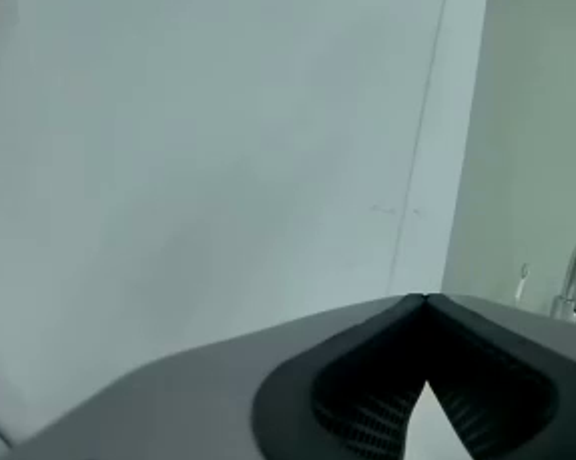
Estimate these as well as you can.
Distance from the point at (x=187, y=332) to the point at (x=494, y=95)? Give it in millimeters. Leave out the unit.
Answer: 804
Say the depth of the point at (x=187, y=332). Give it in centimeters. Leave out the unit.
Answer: 52.0
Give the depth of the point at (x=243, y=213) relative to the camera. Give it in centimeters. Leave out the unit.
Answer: 48.9
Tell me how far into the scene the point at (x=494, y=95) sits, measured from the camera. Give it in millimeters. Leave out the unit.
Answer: 561
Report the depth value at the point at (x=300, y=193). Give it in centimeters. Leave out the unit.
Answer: 48.0
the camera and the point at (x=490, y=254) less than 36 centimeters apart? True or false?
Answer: false
